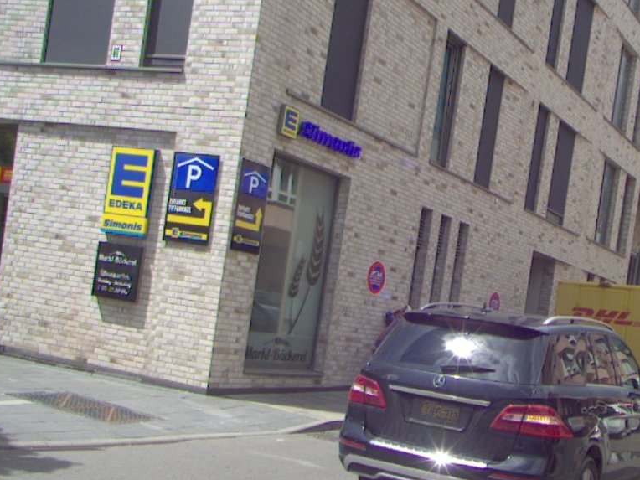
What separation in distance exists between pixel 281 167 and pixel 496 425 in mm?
8665

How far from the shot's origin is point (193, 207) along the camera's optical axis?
1232cm

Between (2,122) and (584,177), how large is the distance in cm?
1476

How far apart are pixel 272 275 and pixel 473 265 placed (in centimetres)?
588

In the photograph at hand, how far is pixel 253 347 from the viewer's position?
42.4 feet

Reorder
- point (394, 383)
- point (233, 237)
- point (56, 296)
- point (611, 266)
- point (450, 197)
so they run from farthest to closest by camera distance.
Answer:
point (611, 266), point (450, 197), point (56, 296), point (233, 237), point (394, 383)

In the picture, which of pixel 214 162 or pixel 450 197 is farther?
pixel 450 197

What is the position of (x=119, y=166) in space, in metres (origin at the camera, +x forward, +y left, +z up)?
(13.00, 2.94, 1.02)

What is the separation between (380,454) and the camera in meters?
5.86

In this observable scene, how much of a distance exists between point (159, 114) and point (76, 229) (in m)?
2.20

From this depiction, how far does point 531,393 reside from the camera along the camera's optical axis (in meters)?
5.58

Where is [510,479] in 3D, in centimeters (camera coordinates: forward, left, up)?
(536, -128, -155)

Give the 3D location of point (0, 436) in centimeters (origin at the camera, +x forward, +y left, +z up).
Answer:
(779, 288, -173)

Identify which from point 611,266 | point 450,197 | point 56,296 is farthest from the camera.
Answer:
point 611,266

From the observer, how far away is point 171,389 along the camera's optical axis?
1205 centimetres

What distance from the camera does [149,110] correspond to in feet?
42.4

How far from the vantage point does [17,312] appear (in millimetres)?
13712

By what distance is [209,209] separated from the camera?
1215cm

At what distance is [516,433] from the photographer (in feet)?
18.2

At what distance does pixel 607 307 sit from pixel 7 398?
1137 cm

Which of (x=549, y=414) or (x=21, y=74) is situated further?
(x=21, y=74)

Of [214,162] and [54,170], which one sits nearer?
[214,162]

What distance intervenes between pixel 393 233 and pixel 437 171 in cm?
189
